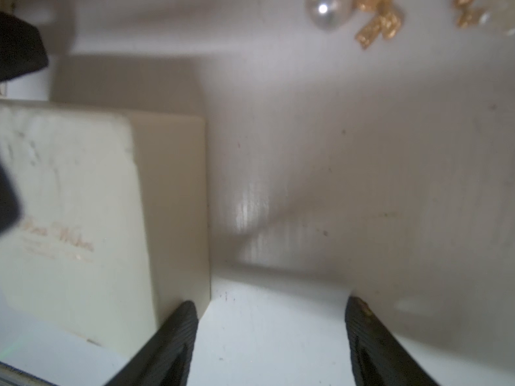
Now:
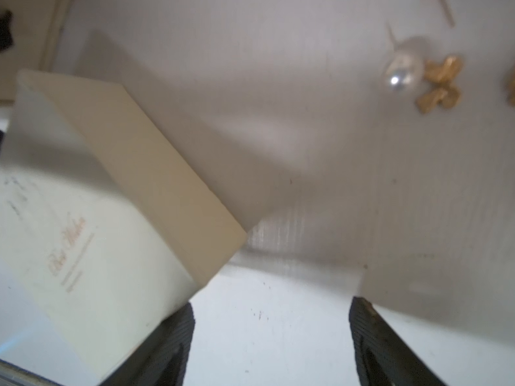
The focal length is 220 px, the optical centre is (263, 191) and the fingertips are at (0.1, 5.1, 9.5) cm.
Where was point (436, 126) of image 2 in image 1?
[381, 61]
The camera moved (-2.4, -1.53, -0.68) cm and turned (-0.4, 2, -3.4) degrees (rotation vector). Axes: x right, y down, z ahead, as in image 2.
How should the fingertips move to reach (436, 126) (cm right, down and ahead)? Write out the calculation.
In image 1: (381, 61)
Lens distortion: small
Corrected for the turn = (381, 61) rotated by (0.4, -2, 3.4) degrees = (379, 68)
Parallax in y = 68 - 126 = -58 px
Pixels from centre = 68 - 191 = -123 px
Depth = (focal length * move down - pixels from centre * move ahead) / parallax = (220 * (-1.53) - (-123) * (-0.68)) / (-58) = (-336.6 - 83.64) / (-58) = -420.24 / (-58) = 7.2 cm
Right of the camera = (x - centre x) * depth / focal length = (436 - 263) * 7.2 / 220 = 5.7 cm
Down from the camera = (y - centre y) * depth / focal length = (126 - 191) * 7.2 / 220 = -2.1 cm
From the fingertips = (right, down, depth) - fingertips = (5.7, -2.1, 7.2) - (0.1, 5.1, 9.5) = (5.6, -7.2, -2.3) cm
Would the fingertips close on that exact spot? no
